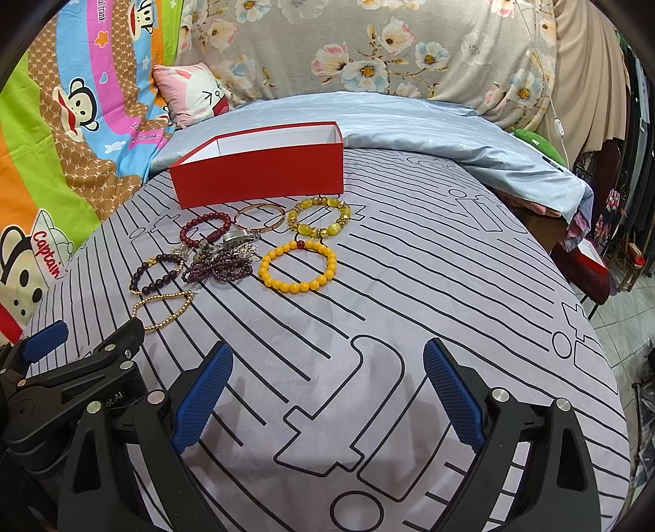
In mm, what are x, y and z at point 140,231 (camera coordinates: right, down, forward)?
(-259, -61, 275)

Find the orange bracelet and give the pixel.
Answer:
[298,266]

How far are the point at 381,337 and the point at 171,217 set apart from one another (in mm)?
310

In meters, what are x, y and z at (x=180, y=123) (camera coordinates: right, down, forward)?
(-0.598, -0.613, 0.758)

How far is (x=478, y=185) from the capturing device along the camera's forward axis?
349 mm

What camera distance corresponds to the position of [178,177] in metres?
0.273

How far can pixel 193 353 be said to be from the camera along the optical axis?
151 mm

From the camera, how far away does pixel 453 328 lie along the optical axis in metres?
0.158

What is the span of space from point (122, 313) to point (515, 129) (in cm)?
138.1

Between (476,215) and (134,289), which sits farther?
(476,215)

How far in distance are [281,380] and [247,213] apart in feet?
0.680

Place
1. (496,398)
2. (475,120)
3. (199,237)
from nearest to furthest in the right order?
(496,398)
(199,237)
(475,120)

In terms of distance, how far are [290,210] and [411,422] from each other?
243mm

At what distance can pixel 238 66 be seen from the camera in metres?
0.852

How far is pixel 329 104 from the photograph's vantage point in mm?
868

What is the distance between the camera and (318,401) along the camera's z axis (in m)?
0.129

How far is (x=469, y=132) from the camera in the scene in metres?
0.597

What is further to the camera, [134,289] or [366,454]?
[134,289]
